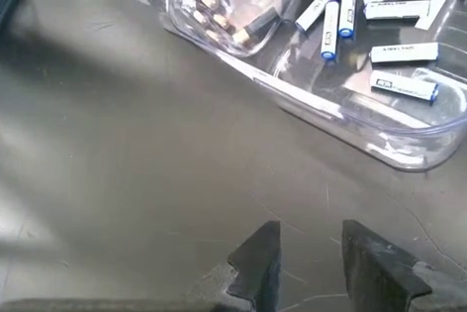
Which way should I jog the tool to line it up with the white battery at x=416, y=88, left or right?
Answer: right
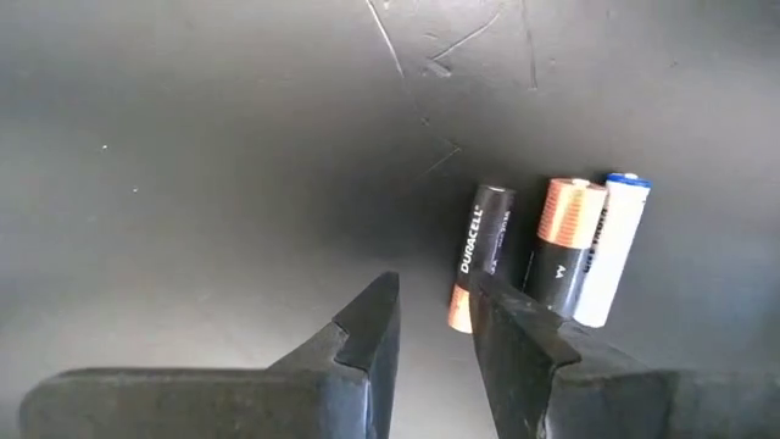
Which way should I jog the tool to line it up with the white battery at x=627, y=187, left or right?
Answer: right
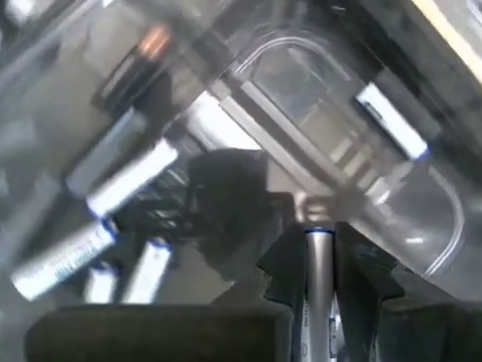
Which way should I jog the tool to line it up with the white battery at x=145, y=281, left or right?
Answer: left
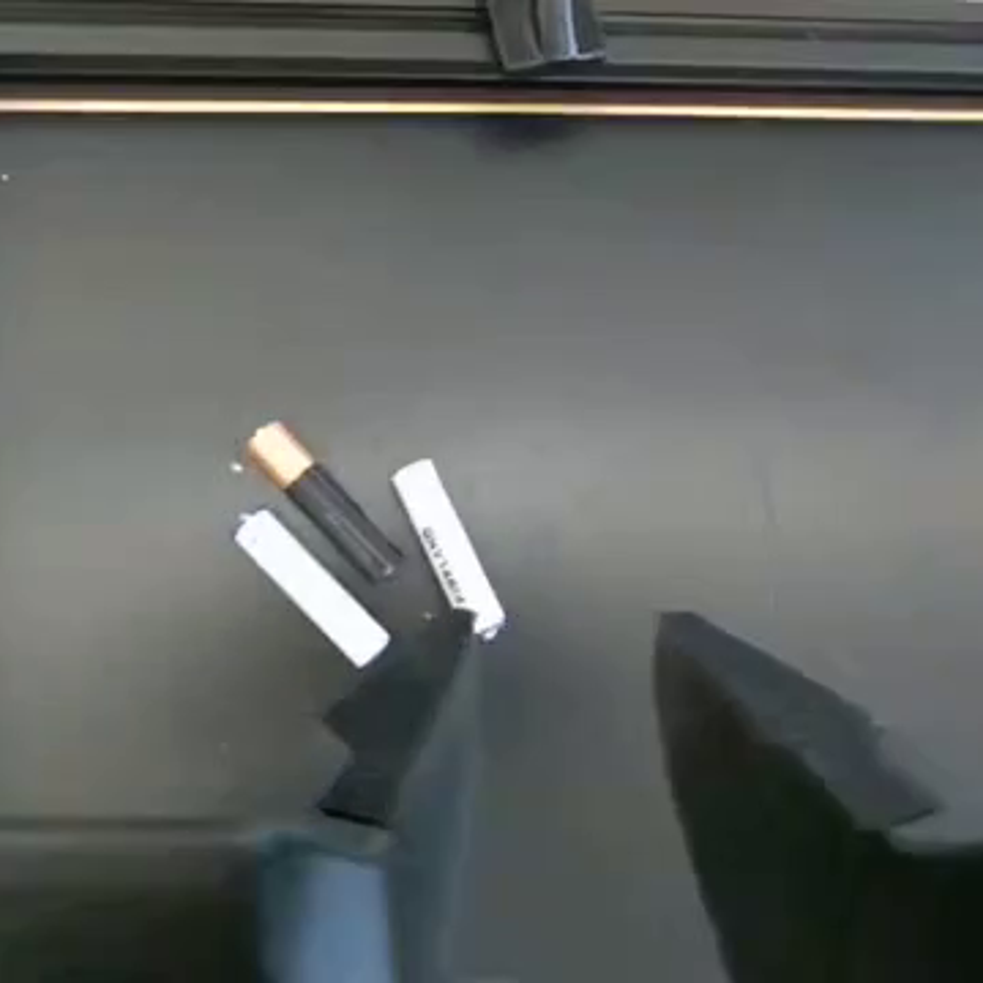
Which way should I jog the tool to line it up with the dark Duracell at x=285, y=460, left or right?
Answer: left
